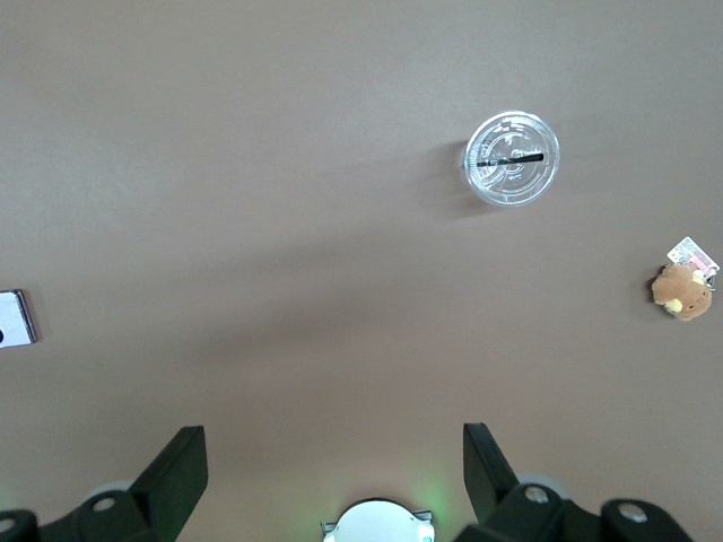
Given the spot at [391, 76] and the spot at [414, 394], the farther one from the lens is the spot at [414, 394].
The z-distance from the camera to the phone @ [14, 317] is 64.7 cm.
Between the spot at [40, 318] and the spot at [612, 129], the one lying at greater depth is the spot at [40, 318].
The distance of the spot at [244, 270] from the phone @ [14, 317] is about 35.7 cm.
The spot at [244, 270] is at a depth of 63.5 cm.
The z-distance from the camera to the spot at [210, 353] is 66.9 cm.
